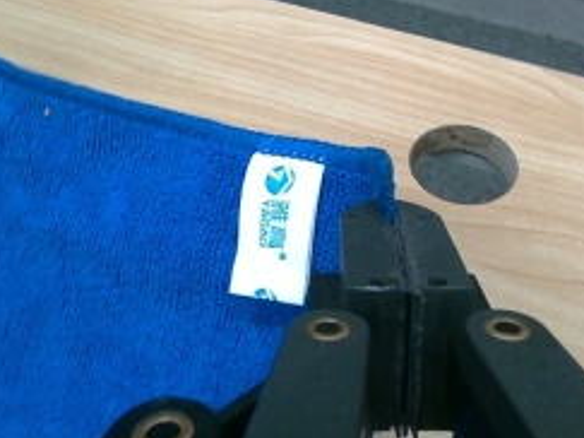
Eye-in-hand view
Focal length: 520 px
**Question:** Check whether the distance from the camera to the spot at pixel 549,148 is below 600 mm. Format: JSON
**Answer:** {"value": true}

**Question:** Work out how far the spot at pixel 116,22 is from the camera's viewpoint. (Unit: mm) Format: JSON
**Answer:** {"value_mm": 330}

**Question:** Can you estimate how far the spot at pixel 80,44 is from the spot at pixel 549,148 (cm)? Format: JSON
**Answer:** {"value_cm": 27}

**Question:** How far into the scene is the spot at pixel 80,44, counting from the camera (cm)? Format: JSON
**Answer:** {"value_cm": 32}

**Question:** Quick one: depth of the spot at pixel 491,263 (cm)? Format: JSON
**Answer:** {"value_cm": 20}

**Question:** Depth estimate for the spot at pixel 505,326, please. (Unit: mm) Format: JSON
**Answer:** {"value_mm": 70}

